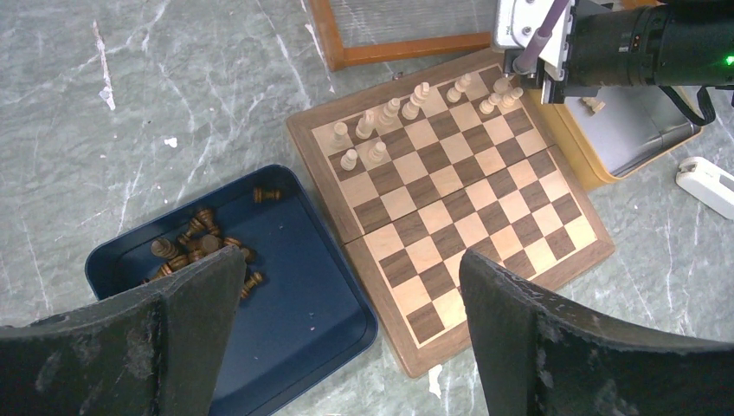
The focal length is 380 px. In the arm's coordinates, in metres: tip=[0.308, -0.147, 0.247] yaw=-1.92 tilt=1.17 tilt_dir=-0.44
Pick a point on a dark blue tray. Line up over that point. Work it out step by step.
Dark blue tray: at (304, 328)
Spot straight below the gripper: (309, 290)
Gap right in the picture ≈ -0.002 m
Gap up in the picture ≈ -0.037 m
Picture right, in the arm's axes = (cos(yaw), sin(yaw)) = (cos(-1.92), sin(-1.92)) = (-0.342, -0.940)
Picture up, in the arm's axes = (-sin(yaw), cos(yaw)) = (0.940, -0.342)
Move = gap right * picture right + gap up * picture up = -0.002 * (-0.342, -0.940) + (-0.037) * (0.940, -0.342) = (-0.034, 0.015) m
Goal = tip + move = (0.308, -0.147) + (-0.034, 0.015) = (0.274, -0.132) m
Length of the move = sqrt((-0.034)^2 + 0.015^2) = 0.037 m
Lined up before the move (within 0.02 m)? 0.037 >= 0.02, so no
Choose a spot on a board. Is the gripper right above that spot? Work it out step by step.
Board: at (470, 186)
Spot straight below the gripper: (309, 290)
Gap right in the picture ≈ 0.168 m
Gap up in the picture ≈ 0.113 m
Picture right, in the arm's axes = (cos(yaw), sin(yaw)) = (cos(-1.92), sin(-1.92)) = (-0.342, -0.940)
Picture up, in the arm's axes = (-sin(yaw), cos(yaw)) = (0.940, -0.342)
Move = gap right * picture right + gap up * picture up = 0.168 * (-0.342, -0.940) + 0.113 * (0.940, -0.342) = (0.049, -0.197) m
Goal = tip + move = (0.308, -0.147) + (0.049, -0.197) = (0.357, -0.344) m
Length of the move = sqrt(0.049^2 + (-0.197)^2) = 0.203 m
Lined up (within 0.02 m)? 0.203 >= 0.02, so no
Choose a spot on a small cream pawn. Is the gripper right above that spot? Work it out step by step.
Small cream pawn: at (462, 82)
Spot straight below the gripper: (309, 290)
Gap right in the picture ≈ 0.149 m
Gap up in the picture ≈ 0.219 m
Picture right, in the arm's axes = (cos(yaw), sin(yaw)) = (cos(-1.92), sin(-1.92)) = (-0.342, -0.940)
Picture up, in the arm's axes = (-sin(yaw), cos(yaw)) = (0.940, -0.342)
Move = gap right * picture right + gap up * picture up = 0.149 * (-0.342, -0.940) + 0.219 * (0.940, -0.342) = (0.155, -0.215) m
Goal = tip + move = (0.308, -0.147) + (0.155, -0.215) = (0.463, -0.362) m
Length of the move = sqrt(0.155^2 + (-0.215)^2) = 0.265 m
Lined up (within 0.02 m)? 0.265 >= 0.02, so no
